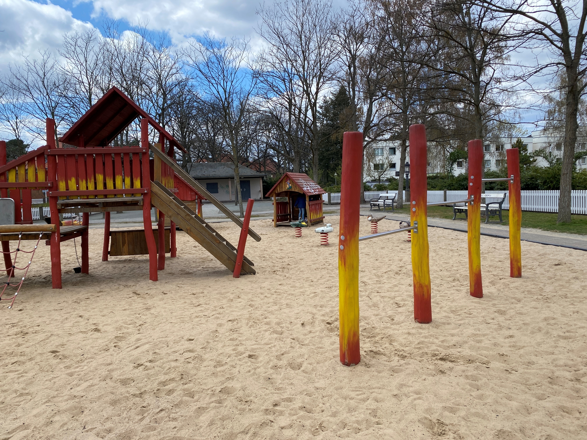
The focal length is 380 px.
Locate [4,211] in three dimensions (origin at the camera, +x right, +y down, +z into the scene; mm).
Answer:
(-5250, -160, 6891)

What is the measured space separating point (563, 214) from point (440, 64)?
9.21 meters

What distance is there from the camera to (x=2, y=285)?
6785 mm

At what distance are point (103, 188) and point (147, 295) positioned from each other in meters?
2.24

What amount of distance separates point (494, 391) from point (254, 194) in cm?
4429

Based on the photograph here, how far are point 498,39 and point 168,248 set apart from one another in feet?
42.2

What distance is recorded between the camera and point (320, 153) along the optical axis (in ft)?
155

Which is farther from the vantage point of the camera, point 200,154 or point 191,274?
point 200,154

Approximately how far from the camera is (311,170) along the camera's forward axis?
48.2 metres

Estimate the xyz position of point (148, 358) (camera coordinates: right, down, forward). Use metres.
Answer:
(-1.40, 1.33, 3.65)

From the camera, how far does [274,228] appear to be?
16.0 metres

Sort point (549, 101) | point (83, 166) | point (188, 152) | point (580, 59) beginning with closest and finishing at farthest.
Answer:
point (83, 166)
point (580, 59)
point (549, 101)
point (188, 152)

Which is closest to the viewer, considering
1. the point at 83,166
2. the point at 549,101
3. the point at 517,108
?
the point at 83,166

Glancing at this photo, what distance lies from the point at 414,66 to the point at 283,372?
64.5 ft

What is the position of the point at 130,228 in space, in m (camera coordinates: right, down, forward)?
(-6.63, 0.35, 15.41)

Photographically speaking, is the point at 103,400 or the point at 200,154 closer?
the point at 103,400

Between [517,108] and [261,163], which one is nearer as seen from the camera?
[517,108]

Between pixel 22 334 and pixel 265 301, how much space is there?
9.67ft

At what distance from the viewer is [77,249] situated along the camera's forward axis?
11719 millimetres

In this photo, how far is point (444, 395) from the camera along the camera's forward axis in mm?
2879

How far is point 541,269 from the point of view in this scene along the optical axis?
6871 millimetres

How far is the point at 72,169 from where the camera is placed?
22.2ft

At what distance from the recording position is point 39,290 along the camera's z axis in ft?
21.2
